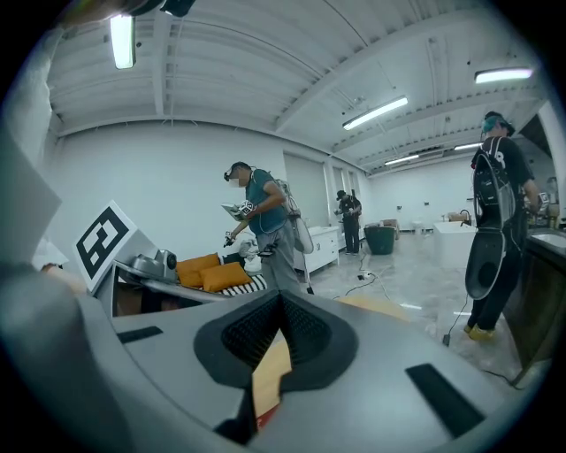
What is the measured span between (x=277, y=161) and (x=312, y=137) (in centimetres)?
124.3

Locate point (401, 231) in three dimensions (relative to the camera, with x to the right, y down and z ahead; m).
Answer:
(4.567, 0.242, 4.175)

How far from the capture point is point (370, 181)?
480.7 cm

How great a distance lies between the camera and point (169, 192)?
4.726ft

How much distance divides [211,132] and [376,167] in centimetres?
548.8

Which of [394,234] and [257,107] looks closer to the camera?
[257,107]

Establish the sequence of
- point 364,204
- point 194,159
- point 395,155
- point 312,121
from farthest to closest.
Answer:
point 364,204
point 395,155
point 312,121
point 194,159

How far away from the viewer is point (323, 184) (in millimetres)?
3506

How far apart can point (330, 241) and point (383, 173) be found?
4124mm

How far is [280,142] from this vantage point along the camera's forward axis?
101.37 inches

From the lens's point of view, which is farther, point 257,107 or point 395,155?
point 395,155

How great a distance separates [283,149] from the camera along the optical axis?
2629 millimetres

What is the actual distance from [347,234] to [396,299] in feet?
6.898

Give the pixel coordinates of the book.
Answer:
[264, 419]

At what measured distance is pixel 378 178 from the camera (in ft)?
14.752

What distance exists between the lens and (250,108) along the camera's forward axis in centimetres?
177.0

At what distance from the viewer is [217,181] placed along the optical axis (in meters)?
1.832

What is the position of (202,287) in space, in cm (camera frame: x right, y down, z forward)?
(-90.0, 71.5, 131.8)
